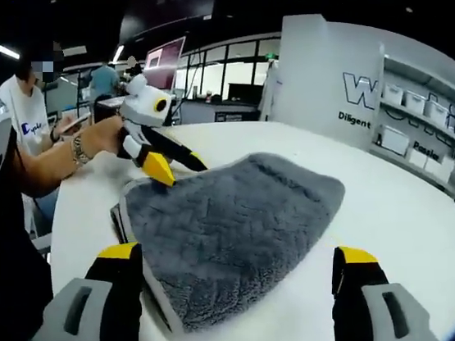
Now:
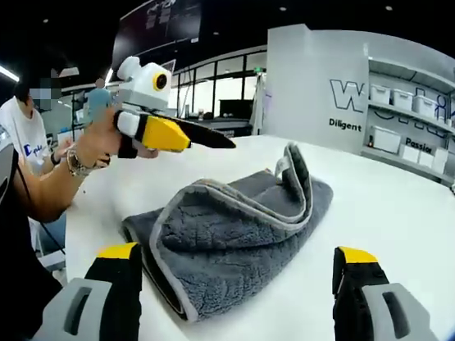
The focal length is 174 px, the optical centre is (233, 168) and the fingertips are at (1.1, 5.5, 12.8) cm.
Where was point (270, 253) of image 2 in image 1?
[273, 252]
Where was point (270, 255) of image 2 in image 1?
[273, 254]
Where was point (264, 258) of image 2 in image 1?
[266, 258]
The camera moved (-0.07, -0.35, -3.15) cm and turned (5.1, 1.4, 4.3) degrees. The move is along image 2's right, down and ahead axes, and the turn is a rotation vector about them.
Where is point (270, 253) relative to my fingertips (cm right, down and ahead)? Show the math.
Match in image 1: (273, 252)
Lens distortion: significant, but it mostly cancels in the depth
Corrected for the turn = (273, 252) rotated by (-5.1, -1.4, -4.3) degrees = (277, 268)
Disparity in y = 268 - 253 = 15 px
Pixels from centre = 268 - 168 = 100 px
Depth = (focal length * move down - pixels from centre * move ahead) / disparity = (174 * (-0.35) - 100 * (-3.15)) / 15 = (-60.9 - (-315)) / 15 = 254.1 / 15 = 16.9 cm
Right of the camera ≈ 4.0 cm
Down from the camera ≈ 9.2 cm
Offset = (right, down, depth) - fingertips = (4.0, 9.2, 16.9) - (1.1, 5.5, 12.8) = (2.9, 3.7, 4.1) cm
Is that point where the fingertips would close? no
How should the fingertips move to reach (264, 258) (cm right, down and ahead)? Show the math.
Match in image 1: (266, 258)
Lens distortion: too large to triangulate
Estimated depth ≈ 15.7 cm
Right of the camera ≈ 3.2 cm
Down from the camera ≈ 9.1 cm
Offset = (right, down, depth) - fingertips = (3.2, 9.1, 15.7) - (1.1, 5.5, 12.8) = (2.1, 3.6, 2.9) cm
Is that point where the fingertips would close? no
